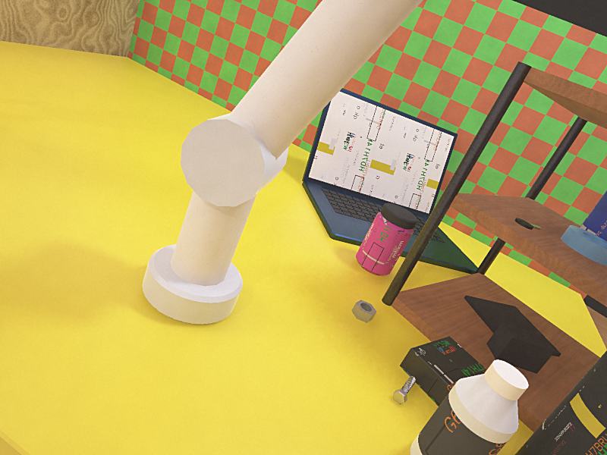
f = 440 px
Q1. please estimate depth for point (538,340)
Answer in inches.
A1. 22.9

Q2. Could you estimate how far the box at pixel (440,366) is from the camera, in inches?
A2. 19.2

Q3. Could you tell me how far apart the block at pixel (520,347) and the box at pixel (440,366) really are, in inches?
A3. 5.9

Q4. Estimate the true distance between the bottle at pixel (475,415) and point (485,109). Answer in inches.
A4. 32.6

Q5. What's the z-distance of the bottle at pixel (475,415) from the camera, in inches?
A5. 13.7

Q6. Which is the more distant of point (159,357) and the block at pixel (520,347)?
A6. block at pixel (520,347)

Q7. Which of these two is further from the camera: point (320,13), point (365,199)?
A7. point (365,199)

Q8. Roughly how much farther back than point (595,426) is point (485,109), in inches?
A8. 26.0

